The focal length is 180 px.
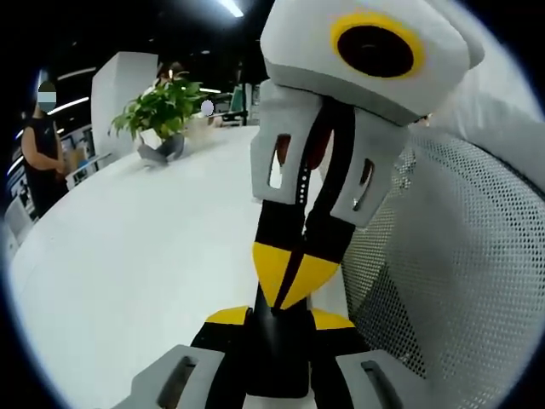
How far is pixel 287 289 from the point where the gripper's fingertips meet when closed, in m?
0.007

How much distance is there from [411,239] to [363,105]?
12.3 cm

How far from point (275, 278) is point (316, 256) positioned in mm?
31

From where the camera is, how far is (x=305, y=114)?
0.262 feet

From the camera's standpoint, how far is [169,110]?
42.4 cm

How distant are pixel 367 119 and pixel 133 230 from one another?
30.2 cm

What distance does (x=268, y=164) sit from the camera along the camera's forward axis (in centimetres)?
9.6

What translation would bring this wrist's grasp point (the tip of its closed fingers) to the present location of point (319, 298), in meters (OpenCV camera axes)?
(0.034, 0.016, 0.014)

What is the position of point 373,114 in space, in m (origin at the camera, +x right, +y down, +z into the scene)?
(0.047, -0.054, 0.072)

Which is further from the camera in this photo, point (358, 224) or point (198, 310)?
point (198, 310)

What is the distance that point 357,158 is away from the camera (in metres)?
0.086

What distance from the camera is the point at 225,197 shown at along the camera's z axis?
28.3cm

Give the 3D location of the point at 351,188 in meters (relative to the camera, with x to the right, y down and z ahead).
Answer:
(0.038, -0.017, 0.092)

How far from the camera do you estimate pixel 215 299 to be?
13.5 cm

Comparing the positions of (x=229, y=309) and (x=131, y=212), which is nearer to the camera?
(x=229, y=309)

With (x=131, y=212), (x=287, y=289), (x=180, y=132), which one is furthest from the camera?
(x=180, y=132)

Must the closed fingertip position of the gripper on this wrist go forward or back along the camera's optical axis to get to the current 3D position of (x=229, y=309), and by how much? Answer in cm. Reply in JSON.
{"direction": "back", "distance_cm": 2.5}

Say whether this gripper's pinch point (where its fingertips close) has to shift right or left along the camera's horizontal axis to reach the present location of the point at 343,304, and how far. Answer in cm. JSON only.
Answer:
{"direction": "right", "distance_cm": 5.4}

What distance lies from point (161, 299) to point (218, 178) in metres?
0.277

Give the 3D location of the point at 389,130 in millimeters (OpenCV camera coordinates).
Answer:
(57, -47, 74)

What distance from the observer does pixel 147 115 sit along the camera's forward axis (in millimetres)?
398

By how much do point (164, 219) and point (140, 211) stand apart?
76 mm

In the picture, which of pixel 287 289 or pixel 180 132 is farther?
pixel 180 132

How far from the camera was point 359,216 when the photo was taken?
0.318 feet

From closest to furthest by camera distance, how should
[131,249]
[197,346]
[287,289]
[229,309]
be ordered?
[197,346] < [229,309] < [287,289] < [131,249]

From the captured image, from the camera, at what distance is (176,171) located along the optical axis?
401 millimetres

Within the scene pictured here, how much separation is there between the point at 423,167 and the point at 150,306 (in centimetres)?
29.9
